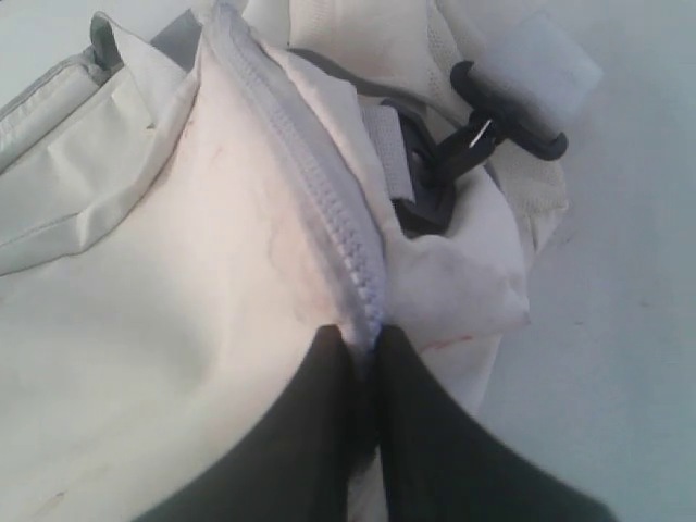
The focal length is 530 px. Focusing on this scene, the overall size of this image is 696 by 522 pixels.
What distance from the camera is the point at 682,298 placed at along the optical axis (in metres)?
0.237

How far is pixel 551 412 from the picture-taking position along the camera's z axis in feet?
0.801

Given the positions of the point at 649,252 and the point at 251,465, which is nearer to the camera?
the point at 251,465

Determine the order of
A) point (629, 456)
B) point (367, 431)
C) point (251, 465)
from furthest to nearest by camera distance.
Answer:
point (629, 456)
point (367, 431)
point (251, 465)

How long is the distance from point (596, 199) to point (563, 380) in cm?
8.7

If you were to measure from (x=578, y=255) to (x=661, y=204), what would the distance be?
0.043 metres

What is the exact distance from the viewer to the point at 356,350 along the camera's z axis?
0.105 meters

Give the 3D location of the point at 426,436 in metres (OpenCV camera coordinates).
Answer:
(0.011, 0.028, 0.075)

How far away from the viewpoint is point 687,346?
23.3 cm

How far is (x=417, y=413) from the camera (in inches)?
3.20

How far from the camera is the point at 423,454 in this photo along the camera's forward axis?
71 millimetres

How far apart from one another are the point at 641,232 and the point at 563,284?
42 millimetres

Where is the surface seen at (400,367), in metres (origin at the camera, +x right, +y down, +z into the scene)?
(0.010, 0.023, 0.096)

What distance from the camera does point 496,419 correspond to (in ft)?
0.819

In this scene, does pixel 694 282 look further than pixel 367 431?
Yes

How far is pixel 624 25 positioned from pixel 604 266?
127mm

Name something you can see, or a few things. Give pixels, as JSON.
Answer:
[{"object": "black clip", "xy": [468, 152]}, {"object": "padded strap", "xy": [538, 60]}]

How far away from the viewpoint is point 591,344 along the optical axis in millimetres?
246
